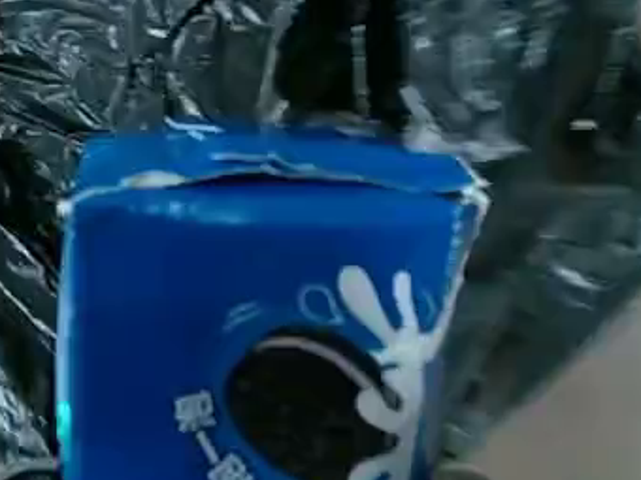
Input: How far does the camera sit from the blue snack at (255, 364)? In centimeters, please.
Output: about 8.2 centimeters
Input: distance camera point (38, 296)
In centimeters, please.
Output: about 36.9 centimeters
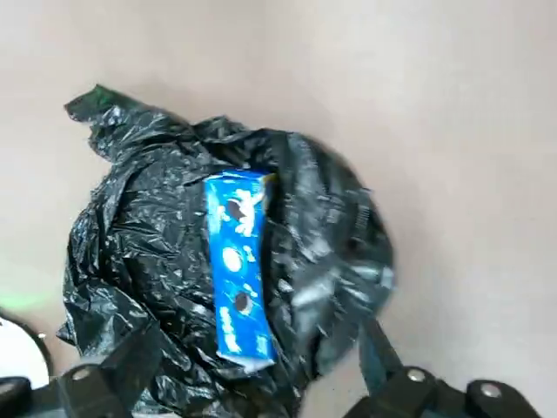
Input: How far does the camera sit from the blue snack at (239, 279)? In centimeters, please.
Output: about 30.4 centimeters
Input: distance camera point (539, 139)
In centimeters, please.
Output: about 27.3 centimeters
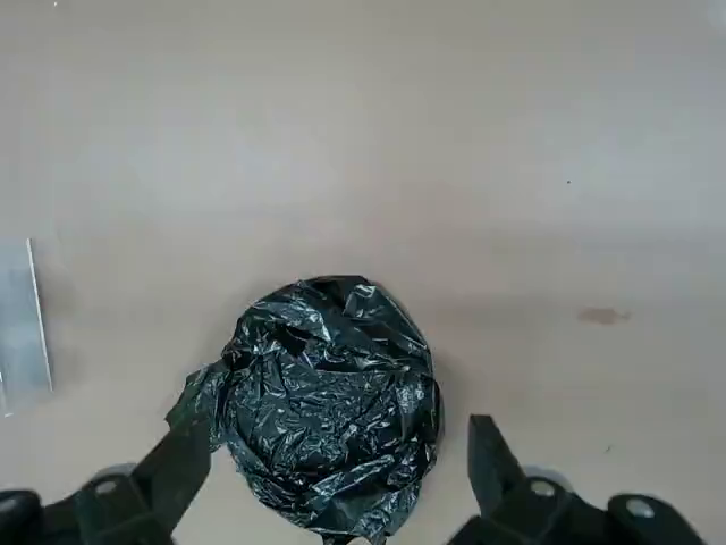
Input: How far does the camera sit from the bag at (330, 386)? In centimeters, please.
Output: about 61.9 centimeters
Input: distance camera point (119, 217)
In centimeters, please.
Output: about 61.1 centimeters
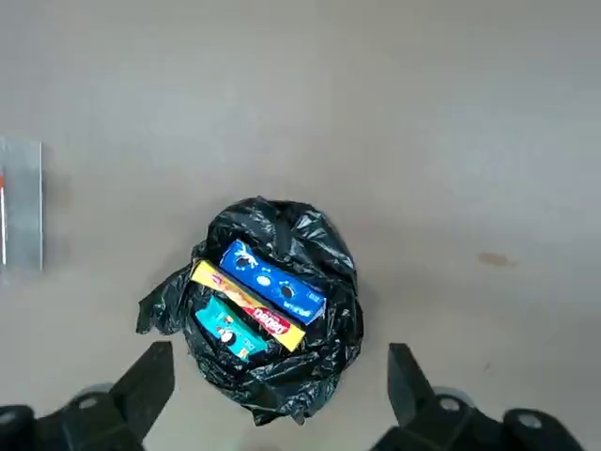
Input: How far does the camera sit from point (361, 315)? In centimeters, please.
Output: about 62.2 centimeters
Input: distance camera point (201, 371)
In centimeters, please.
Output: about 65.7 centimeters
